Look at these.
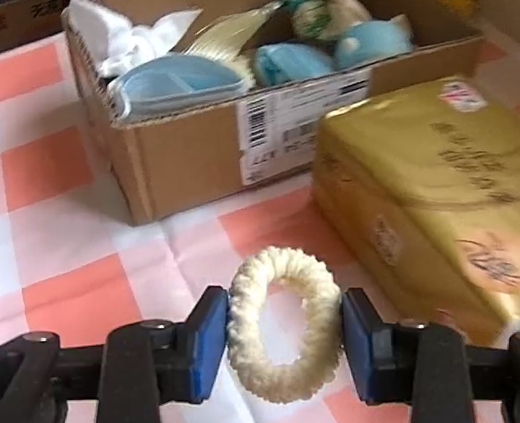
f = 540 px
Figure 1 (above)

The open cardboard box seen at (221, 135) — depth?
25.5 cm
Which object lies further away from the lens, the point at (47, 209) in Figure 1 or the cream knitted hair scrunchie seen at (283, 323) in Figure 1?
the point at (47, 209) in Figure 1
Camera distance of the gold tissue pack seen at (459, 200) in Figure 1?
20.9 cm
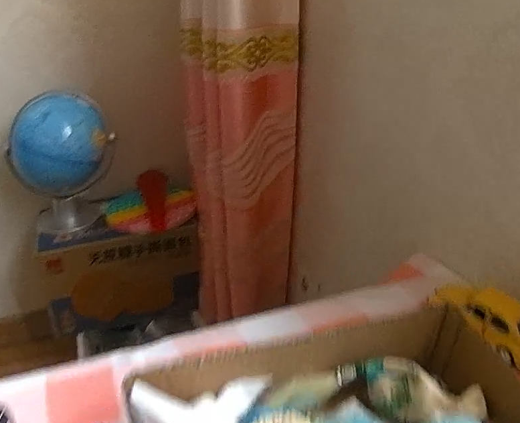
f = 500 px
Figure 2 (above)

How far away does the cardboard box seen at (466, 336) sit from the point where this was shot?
31.7 cm
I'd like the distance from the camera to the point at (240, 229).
83.4 cm
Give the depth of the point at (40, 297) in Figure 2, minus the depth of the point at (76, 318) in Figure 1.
93.2 cm
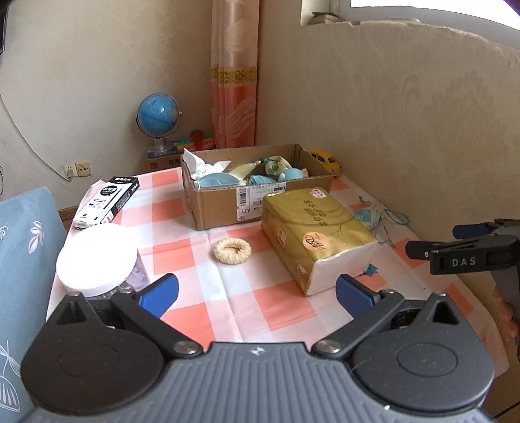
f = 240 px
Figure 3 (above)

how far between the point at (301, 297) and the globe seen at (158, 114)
100.1 cm
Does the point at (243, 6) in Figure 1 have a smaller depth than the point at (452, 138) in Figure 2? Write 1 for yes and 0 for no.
1
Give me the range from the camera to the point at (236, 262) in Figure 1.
26.6 cm
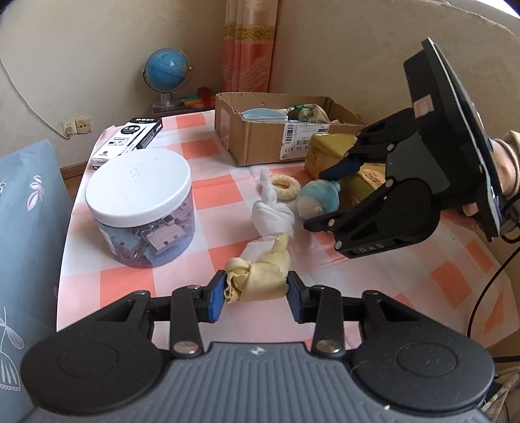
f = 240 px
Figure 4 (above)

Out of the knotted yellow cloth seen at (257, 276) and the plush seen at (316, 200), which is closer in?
the knotted yellow cloth
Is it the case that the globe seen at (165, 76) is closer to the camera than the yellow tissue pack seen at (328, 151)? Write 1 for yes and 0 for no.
0
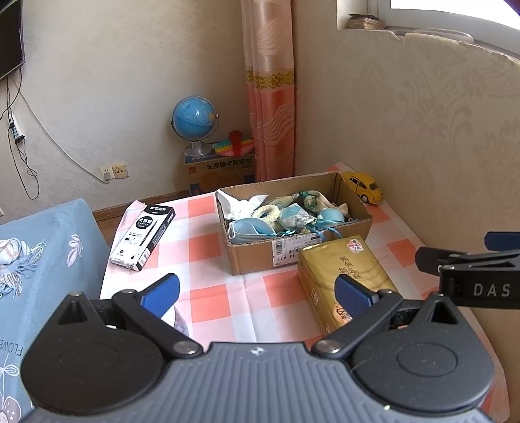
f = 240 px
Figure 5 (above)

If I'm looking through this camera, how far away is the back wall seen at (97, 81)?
87.1 cm
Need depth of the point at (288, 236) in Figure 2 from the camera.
90.0 cm
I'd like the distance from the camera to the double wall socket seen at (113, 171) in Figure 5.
119.3 cm
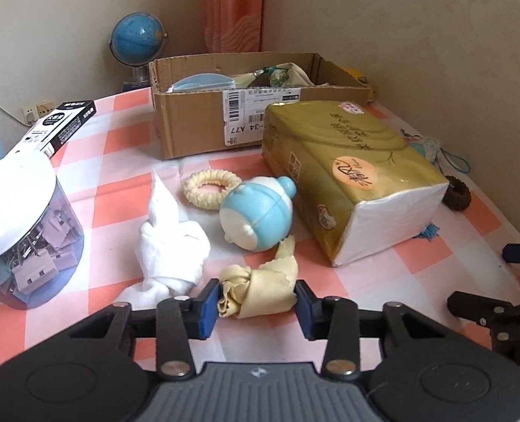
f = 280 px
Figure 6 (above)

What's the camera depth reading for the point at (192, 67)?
31.8 cm
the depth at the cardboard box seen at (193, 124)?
23.9 cm
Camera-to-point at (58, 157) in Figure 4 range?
100.0 cm
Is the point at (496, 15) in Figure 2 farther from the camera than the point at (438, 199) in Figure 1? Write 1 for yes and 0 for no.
1
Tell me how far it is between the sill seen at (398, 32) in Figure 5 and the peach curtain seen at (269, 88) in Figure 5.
53.2 cm
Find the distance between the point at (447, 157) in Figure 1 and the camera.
22.5 cm
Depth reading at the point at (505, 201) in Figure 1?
20.8 cm
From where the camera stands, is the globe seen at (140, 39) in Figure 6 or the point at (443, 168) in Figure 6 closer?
the point at (443, 168) in Figure 6
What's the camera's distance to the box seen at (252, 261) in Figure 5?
33.8 cm
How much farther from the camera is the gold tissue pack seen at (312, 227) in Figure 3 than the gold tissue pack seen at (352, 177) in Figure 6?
11.1 cm
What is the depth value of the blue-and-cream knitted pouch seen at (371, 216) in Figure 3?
35.6 cm
